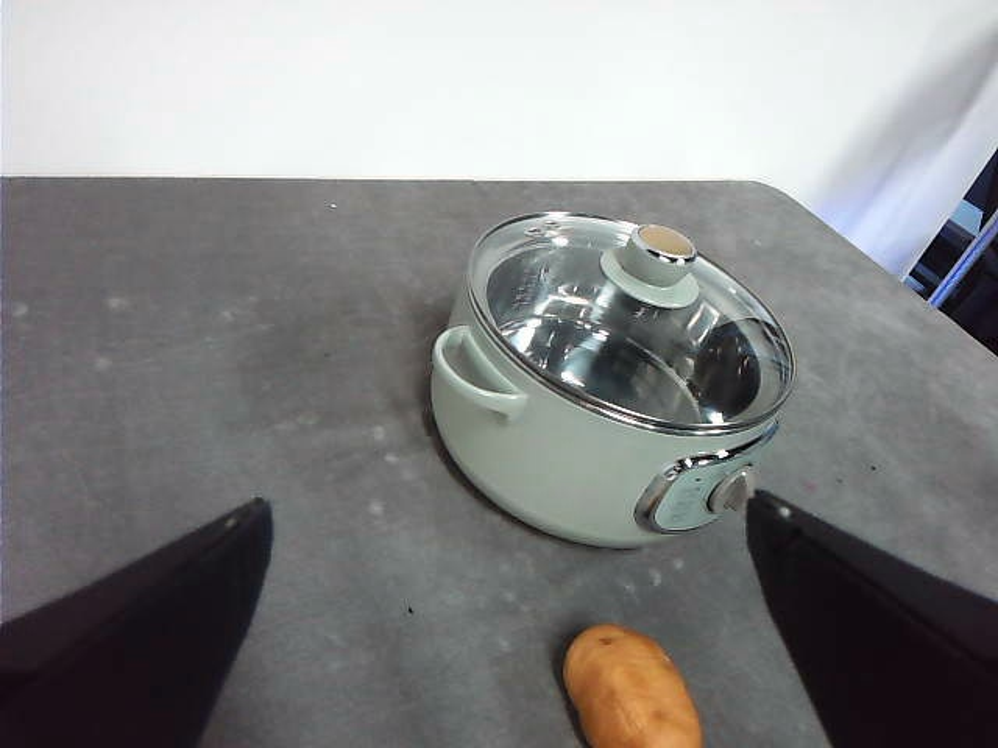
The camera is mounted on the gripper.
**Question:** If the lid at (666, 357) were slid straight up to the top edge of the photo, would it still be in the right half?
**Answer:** yes

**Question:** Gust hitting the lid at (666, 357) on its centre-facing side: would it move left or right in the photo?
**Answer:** right

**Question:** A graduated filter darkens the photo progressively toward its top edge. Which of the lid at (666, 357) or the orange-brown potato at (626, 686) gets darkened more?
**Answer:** the lid

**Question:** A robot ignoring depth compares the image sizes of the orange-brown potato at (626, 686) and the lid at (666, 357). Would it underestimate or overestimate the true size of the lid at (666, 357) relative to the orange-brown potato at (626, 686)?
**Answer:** underestimate

